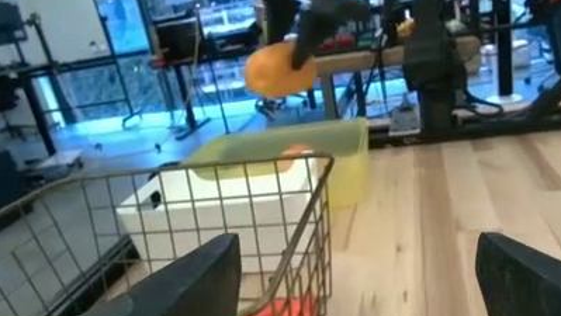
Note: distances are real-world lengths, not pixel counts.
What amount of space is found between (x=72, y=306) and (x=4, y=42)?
366.1 centimetres

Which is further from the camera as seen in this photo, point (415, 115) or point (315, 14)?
point (415, 115)

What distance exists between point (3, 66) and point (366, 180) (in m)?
3.912

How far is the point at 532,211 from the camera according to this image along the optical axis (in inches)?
17.86

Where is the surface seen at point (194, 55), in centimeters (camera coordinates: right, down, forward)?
(-67.1, -81.2, 372.1)

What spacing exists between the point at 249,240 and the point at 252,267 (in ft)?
0.108

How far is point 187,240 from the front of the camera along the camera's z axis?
45.3cm

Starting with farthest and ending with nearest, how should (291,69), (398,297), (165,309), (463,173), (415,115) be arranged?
1. (415,115)
2. (463,173)
3. (291,69)
4. (398,297)
5. (165,309)

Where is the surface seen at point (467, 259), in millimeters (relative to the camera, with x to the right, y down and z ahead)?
(172, 93, 401)

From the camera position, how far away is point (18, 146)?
400.5 cm

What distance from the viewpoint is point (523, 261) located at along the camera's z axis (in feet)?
0.270

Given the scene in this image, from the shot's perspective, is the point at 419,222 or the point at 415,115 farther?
the point at 415,115

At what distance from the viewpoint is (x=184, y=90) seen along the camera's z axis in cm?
408.2

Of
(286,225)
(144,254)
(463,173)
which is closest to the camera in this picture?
(286,225)

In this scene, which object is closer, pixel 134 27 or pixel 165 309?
pixel 165 309

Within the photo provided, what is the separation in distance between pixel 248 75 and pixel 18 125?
4049mm

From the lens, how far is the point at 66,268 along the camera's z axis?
1.579 feet

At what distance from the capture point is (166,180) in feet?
1.880

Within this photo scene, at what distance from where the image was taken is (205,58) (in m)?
3.781

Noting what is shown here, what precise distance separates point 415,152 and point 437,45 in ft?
0.532

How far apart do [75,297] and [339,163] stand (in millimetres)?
316

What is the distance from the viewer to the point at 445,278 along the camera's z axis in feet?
1.252

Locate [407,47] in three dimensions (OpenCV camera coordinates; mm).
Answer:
(194, -169, 689)
